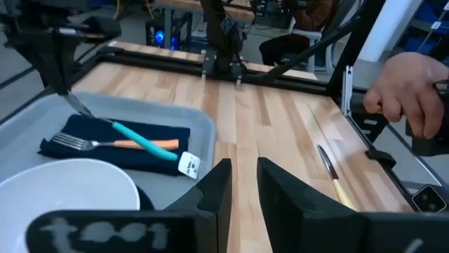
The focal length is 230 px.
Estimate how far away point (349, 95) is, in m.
0.667
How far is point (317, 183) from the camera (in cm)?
42.0
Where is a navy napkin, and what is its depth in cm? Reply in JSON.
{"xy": [88, 128], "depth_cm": 42.0}
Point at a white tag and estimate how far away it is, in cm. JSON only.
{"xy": [189, 161], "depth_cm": 39.3}
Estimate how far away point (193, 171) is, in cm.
38.4
